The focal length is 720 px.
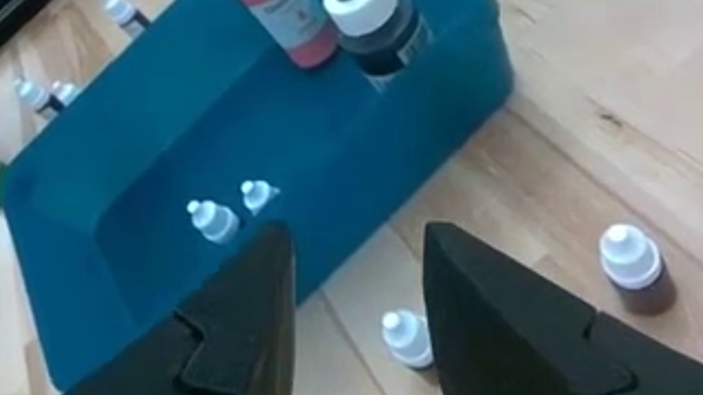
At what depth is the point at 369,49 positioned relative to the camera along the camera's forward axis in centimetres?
30.3

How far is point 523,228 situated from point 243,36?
227mm

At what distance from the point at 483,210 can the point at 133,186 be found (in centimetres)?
23.8

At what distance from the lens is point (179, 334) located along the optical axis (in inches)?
2.80

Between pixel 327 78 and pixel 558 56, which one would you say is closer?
pixel 558 56

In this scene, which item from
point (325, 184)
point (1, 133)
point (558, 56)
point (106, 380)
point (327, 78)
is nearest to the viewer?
point (106, 380)

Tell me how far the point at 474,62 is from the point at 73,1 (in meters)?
0.478

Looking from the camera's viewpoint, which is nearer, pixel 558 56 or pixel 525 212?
pixel 525 212

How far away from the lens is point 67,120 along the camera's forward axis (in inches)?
16.37

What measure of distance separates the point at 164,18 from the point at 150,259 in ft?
0.471

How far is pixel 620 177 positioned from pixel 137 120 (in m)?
0.281

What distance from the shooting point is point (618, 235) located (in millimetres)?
246

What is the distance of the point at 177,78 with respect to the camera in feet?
1.439

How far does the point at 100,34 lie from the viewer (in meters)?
0.585

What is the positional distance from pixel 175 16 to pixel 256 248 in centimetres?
35.8

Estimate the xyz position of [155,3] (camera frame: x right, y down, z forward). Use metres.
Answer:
(-0.162, -0.159, 0.567)

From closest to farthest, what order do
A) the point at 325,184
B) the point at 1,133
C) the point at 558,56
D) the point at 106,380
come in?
the point at 106,380 < the point at 325,184 < the point at 558,56 < the point at 1,133

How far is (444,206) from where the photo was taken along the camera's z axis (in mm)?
335

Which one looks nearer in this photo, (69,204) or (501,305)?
(501,305)

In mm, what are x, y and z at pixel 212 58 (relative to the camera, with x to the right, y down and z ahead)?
(-88, -88, 444)

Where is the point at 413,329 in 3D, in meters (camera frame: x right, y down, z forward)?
(0.022, 0.047, 0.270)

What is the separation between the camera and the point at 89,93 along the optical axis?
414 mm

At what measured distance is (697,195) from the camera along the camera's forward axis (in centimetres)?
28.2
